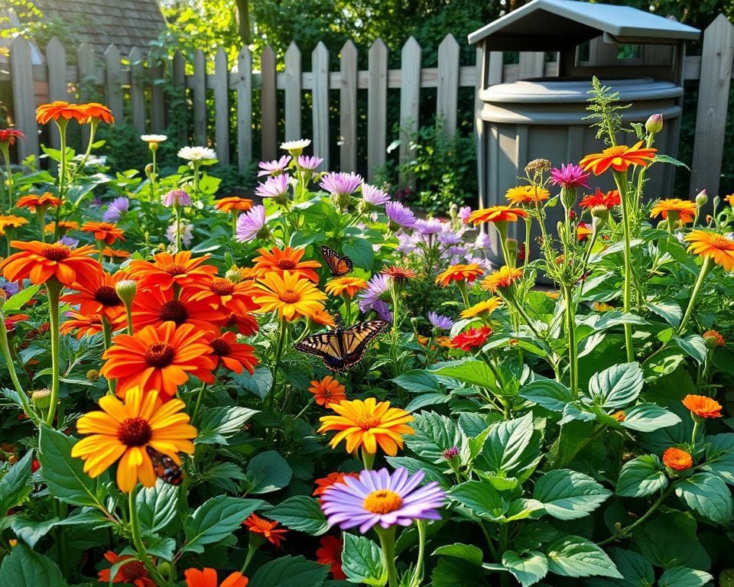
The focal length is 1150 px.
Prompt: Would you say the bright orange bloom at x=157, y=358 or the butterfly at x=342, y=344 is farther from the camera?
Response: butterfly

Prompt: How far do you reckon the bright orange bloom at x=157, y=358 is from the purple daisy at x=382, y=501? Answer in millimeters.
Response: 190

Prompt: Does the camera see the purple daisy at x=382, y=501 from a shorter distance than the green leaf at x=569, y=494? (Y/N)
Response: Y

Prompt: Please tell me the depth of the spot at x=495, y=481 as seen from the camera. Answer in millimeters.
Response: 926

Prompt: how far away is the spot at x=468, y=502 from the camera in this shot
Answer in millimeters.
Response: 905

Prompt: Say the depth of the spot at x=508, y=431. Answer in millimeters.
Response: 986

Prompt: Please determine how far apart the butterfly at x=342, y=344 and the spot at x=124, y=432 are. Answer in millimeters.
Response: 376

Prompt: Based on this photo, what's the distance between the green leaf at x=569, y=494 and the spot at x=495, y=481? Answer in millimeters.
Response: 63

